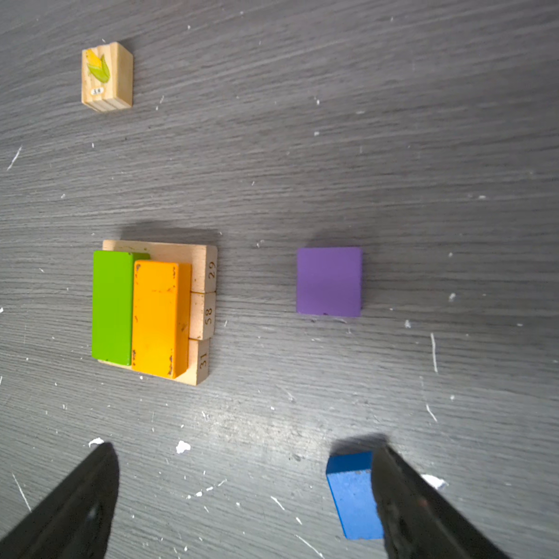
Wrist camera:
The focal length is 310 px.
**Question:** how far to the green brick from the fingertips
Reply in plain English.
**Answer:** roughly 0.118 m

**Question:** Estimate how much forward motion is left before the fingertips come level with the tan bars. Reply in plain English.
**Answer:** The tan bars: 0.086 m.

**Question:** What's the gripper-frame vertical offset between the gripper's line and the corn-picture block? Reply in plain English.
**Answer:** 0.107 m up in the tool frame.

**Question:** Do I correct left or right to get aligned with the tan bars? Reply in plain English.
**Answer:** Left!

**Question:** L/R offset to the corn-picture block from the tips? Reply in plain English.
**Answer:** Maybe 0.081 m to the left.

